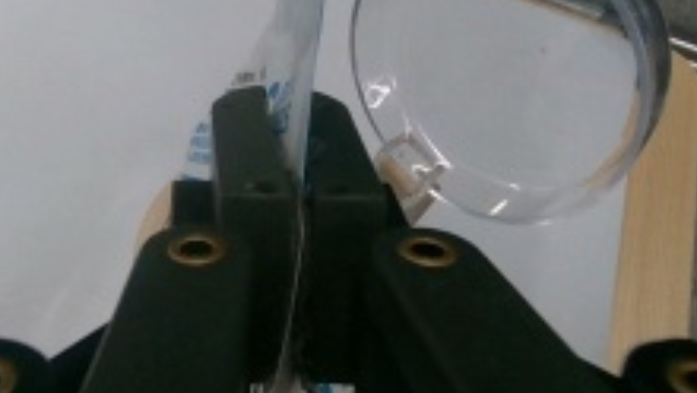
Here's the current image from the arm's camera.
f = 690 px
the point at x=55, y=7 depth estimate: 326 millimetres.
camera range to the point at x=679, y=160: 400 millimetres.
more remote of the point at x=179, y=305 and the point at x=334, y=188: The point at x=334, y=188.
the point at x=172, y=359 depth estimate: 60 millimetres.
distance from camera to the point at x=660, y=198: 383 millimetres.
